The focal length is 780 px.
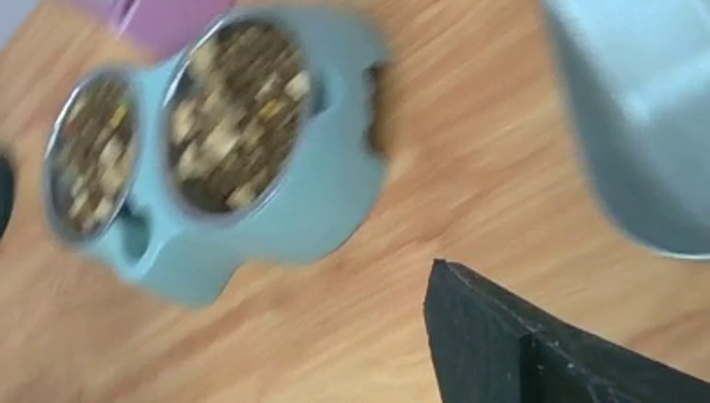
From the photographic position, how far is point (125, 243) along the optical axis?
0.489m

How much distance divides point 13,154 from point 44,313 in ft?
0.616

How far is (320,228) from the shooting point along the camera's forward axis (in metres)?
0.423

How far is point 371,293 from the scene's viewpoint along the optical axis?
0.417 meters

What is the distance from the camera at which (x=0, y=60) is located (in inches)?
31.44

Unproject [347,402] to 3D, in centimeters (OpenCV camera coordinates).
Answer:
(-0.5, 10.5, 41.4)

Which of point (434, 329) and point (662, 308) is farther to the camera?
point (662, 308)

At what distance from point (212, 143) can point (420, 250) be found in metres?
0.136

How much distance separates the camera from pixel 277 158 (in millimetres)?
433

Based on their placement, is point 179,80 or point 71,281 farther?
point 71,281

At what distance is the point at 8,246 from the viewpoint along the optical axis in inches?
27.74

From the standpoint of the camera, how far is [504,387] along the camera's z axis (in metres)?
0.112

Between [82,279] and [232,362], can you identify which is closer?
[232,362]

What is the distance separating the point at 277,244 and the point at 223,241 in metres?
0.034

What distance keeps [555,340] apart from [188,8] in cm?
46.7

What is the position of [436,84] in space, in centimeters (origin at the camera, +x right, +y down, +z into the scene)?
(4.1, -6.1, 41.5)

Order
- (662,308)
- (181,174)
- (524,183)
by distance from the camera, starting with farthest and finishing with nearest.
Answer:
(181,174), (524,183), (662,308)

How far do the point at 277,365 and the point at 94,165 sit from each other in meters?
0.205

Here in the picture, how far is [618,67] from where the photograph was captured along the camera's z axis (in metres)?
0.327

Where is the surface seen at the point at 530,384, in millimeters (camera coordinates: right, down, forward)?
(21, 23, 103)

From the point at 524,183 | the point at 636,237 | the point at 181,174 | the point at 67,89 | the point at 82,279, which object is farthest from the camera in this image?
the point at 67,89

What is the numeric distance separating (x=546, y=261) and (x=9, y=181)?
0.555m

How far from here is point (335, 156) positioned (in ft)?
1.328
